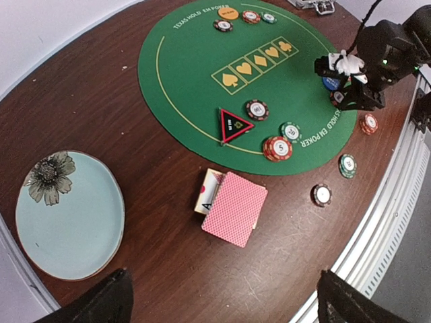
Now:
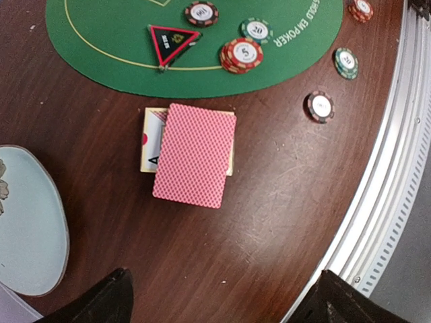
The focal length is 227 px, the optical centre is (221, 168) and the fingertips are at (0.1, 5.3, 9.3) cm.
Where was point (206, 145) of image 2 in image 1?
[245, 205]
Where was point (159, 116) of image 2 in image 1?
[216, 176]
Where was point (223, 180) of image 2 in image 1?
[250, 230]
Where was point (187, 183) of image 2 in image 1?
[226, 226]
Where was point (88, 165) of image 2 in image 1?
[151, 194]
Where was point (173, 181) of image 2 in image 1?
[218, 222]
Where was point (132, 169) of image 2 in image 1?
[184, 207]
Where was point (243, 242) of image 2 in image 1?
[249, 278]
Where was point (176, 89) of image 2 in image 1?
[229, 160]
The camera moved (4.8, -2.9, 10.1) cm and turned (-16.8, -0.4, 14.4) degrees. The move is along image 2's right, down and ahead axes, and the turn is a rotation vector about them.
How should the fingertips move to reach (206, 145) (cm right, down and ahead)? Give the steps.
In image 1: (245, 205)
Lens distortion: small
Without the rotation = (245, 205) rotated by (16.8, 0.4, -14.4) degrees = (247, 131)
Parallax in x = 247 − 206 = 41 px
Pixels from centre = 247 − 221 = 26 px
Depth = (focal length × move right − pixels from centre × move ahead) / parallax = (227 × 4.8 − 26 × 10.1) / 41 = (1089.6 − 262.6) / 41 = 827 / 41 = 20.2 cm
Right of the camera = (x − centre x) × depth / focal length = (206 − 221) × 20.2 / 227 = -1.3 cm
Down from the camera = (y − centre y) × depth / focal length = (145 − 168) × 20.2 / 227 = -2.0 cm
Offset = (right, down, depth) − fingertips = (-1.3, -2.0, 20.2) − (0.1, 5.3, 9.3) = (-1.4, -7.3, 10.9) cm
Between the fingers? no
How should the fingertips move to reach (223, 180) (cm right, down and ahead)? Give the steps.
In image 1: (250, 230)
Lens distortion: small
Without the rotation = (250, 230) rotated by (16.8, 0.4, -14.4) degrees = (257, 154)
Parallax in x = 257 − 223 = 34 px
Pixels from centre = 257 − 221 = 36 px
Depth = (focal length × move right − pixels from centre × move ahead) / parallax = (227 × 4.8 − 36 × 10.1) / 34 = (1089.6 − 363.6) / 34 = 726 / 34 = 21.4 cm
Right of the camera = (x − centre x) × depth / focal length = (223 − 221) × 21.4 / 227 = 0.2 cm
Down from the camera = (y − centre y) × depth / focal length = (180 − 168) × 21.4 / 227 = 1.1 cm
Offset = (right, down, depth) − fingertips = (0.2, 1.1, 21.4) − (0.1, 5.3, 9.3) = (0.1, -4.2, 12.1) cm
Between the fingers? no
